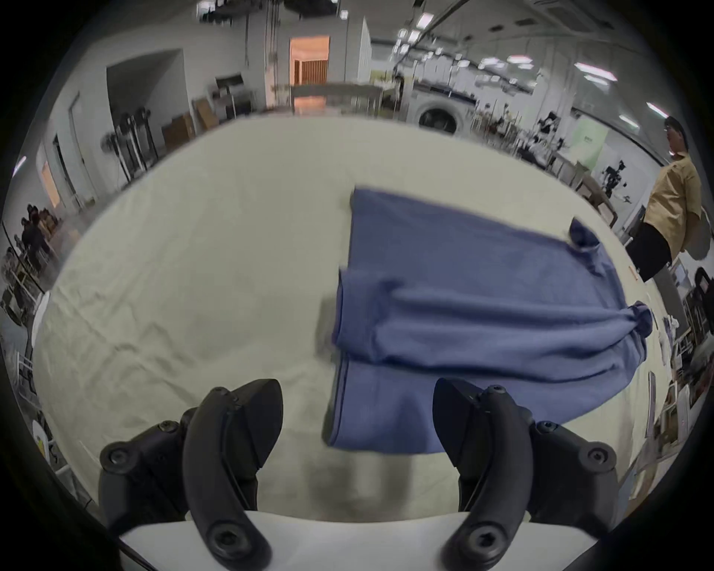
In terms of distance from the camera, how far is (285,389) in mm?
118

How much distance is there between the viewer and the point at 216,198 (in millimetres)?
232

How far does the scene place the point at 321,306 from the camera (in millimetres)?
157

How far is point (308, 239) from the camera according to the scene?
19.8 centimetres

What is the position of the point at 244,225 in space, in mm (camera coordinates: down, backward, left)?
(-66, -202, 123)

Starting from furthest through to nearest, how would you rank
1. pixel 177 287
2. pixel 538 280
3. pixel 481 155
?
pixel 481 155 > pixel 538 280 > pixel 177 287

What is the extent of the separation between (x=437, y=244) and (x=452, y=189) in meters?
0.17

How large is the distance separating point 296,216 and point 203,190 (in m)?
0.19

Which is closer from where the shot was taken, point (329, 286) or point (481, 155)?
point (329, 286)

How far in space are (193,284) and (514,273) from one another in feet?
1.09

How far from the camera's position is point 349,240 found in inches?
7.98

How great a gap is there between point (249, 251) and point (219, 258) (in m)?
0.03

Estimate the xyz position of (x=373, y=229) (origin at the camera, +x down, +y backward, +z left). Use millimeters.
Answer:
(-60, -215, -16)

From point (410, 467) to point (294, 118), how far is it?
0.90 metres

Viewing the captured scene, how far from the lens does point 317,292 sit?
16.4 centimetres

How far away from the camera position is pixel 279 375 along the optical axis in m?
0.12

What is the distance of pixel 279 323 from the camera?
0.14 meters

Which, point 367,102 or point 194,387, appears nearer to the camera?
point 194,387

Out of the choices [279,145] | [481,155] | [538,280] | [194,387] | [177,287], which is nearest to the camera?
[194,387]

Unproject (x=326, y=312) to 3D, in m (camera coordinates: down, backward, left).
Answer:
(0.020, -0.155, 0.023)

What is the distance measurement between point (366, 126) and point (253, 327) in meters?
0.66

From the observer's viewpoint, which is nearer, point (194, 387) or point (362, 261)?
point (194, 387)

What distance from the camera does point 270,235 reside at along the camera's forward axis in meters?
0.20
